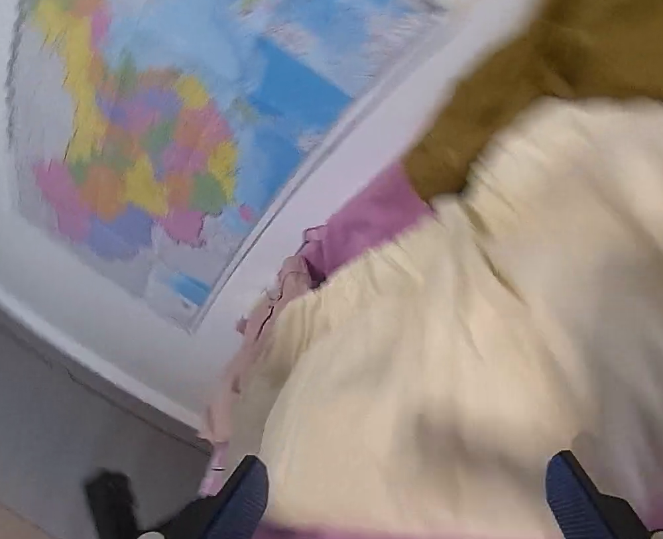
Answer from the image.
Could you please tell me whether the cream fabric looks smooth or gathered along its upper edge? Gathered and wrinkled
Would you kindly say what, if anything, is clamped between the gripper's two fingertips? Nothing clearly clamped; the fingers are apart
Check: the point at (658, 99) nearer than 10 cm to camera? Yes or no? No
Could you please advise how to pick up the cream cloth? Pinch a fold gently and lift slowly
